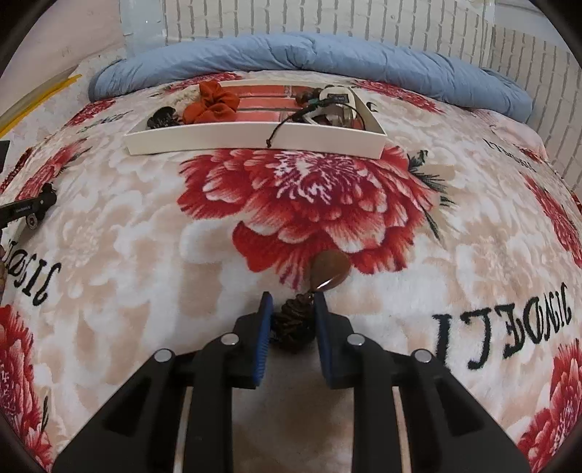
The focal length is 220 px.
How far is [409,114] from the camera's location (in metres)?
0.367

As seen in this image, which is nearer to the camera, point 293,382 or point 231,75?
point 293,382

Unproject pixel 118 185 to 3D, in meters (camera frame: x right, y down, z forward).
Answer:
(-0.202, -0.062, 0.199)

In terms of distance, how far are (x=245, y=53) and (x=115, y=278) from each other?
772 millimetres

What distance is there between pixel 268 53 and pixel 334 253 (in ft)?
2.450

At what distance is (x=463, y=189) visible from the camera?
22.0cm

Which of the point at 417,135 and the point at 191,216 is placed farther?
the point at 417,135

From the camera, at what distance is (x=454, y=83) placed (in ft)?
1.637

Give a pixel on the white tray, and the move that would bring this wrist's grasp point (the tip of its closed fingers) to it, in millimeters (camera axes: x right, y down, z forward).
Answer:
(255, 143), offset (-42, -144, 106)

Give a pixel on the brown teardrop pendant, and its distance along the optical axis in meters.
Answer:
(329, 269), 0.142 meters

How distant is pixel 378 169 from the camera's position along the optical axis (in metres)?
0.232

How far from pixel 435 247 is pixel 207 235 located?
18.7cm

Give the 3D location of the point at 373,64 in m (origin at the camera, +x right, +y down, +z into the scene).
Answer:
(0.269, -0.575, 0.539)

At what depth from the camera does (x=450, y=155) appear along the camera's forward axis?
27.1 cm

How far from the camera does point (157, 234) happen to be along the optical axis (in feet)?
0.524

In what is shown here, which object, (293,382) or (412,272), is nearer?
(293,382)

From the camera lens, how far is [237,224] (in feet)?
0.554

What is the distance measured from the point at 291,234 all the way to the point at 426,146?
0.929 ft

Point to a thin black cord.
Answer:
[295,115]

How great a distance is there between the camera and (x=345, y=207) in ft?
0.623

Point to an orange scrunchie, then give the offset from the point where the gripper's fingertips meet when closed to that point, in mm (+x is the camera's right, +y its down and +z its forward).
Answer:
(211, 103), offset (-110, -221, 123)
